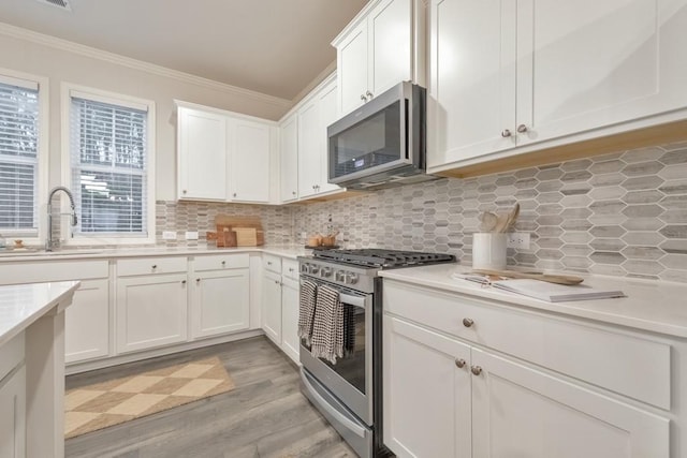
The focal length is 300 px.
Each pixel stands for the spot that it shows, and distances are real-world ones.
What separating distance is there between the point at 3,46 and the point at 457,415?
166 inches

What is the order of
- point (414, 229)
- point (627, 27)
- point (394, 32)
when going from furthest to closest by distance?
point (414, 229)
point (394, 32)
point (627, 27)

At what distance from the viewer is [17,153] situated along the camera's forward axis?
8.37 feet

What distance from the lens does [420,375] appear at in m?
1.23

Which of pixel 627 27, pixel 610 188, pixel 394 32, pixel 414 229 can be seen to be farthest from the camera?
pixel 414 229

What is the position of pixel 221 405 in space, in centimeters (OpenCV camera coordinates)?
(-78, 114, 190)

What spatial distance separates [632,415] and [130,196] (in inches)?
148

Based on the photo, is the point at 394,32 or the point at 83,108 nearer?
the point at 394,32

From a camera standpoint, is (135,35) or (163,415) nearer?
(163,415)

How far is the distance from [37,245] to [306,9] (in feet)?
9.91

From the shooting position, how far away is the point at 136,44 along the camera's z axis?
271 centimetres

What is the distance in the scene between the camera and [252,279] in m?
3.05

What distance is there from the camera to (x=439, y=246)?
1855 millimetres

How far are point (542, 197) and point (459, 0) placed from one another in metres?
0.99

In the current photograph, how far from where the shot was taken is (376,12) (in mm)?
1754

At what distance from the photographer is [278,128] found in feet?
11.1

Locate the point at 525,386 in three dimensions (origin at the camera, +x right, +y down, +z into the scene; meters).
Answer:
(0.54, 0.47, 0.88)

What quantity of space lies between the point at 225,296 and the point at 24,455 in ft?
6.27

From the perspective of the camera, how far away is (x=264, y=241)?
365 cm

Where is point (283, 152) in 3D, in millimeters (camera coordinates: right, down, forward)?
(-662, -847, 3279)

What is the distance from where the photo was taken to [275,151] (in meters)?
3.39

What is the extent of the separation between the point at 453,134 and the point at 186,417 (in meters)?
2.21

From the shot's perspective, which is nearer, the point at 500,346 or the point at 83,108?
the point at 500,346
